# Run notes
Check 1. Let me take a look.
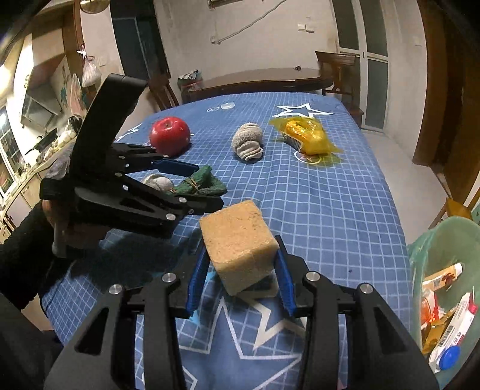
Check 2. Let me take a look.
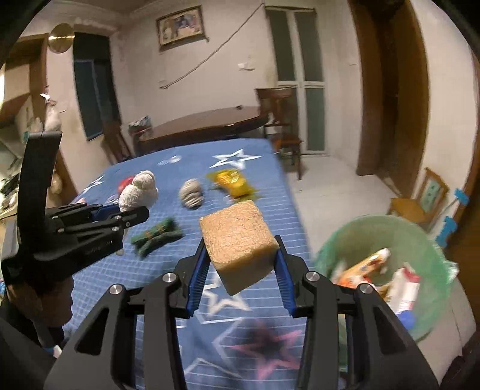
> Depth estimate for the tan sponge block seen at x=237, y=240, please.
I'd say 4.1 inches.
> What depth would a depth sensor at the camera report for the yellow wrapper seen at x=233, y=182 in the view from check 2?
Maybe 14.1 inches.
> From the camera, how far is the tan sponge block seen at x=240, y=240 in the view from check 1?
Approximately 4.1 inches.
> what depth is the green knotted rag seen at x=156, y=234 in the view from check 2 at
The depth is 11.0 inches.
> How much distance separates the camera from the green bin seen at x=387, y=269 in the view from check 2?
10.5 inches from the camera.
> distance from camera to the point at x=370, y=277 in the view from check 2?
Maybe 10.6 inches.
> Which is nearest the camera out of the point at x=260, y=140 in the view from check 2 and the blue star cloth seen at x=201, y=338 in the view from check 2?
Should be the blue star cloth seen at x=201, y=338 in the view from check 2.
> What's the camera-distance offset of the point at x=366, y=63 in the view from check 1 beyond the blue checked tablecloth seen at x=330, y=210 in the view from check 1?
About 42.0 inches.
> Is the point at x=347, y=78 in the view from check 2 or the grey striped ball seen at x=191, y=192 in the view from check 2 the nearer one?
It's the grey striped ball seen at x=191, y=192 in the view from check 2.
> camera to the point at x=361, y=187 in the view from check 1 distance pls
Somewhere near 7.4 inches.
